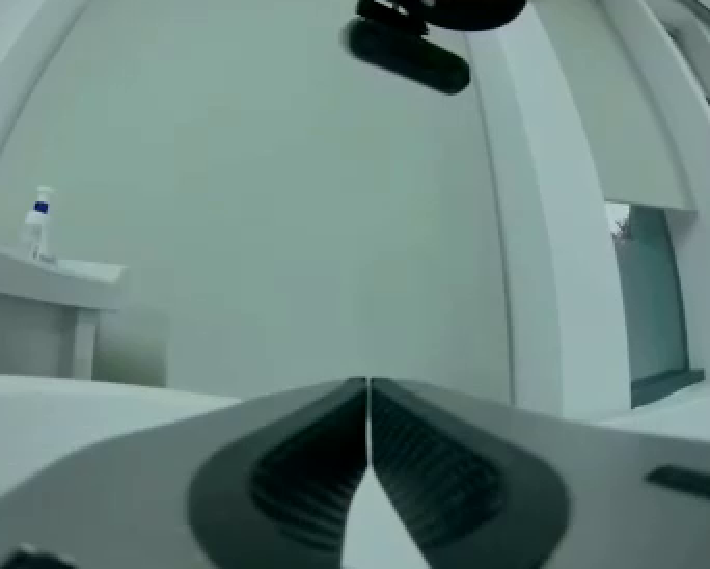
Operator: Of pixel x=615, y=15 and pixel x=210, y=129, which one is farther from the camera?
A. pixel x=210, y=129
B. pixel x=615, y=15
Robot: B.
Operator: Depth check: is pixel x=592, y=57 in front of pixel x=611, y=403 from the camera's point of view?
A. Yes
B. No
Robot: B.
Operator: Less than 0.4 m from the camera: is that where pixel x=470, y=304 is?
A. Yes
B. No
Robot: B.
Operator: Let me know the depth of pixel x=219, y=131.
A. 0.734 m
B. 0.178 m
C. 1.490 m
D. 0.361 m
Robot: A.
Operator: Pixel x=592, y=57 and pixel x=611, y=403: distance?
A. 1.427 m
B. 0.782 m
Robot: A.
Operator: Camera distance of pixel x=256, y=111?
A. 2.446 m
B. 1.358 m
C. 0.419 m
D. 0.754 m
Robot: D.
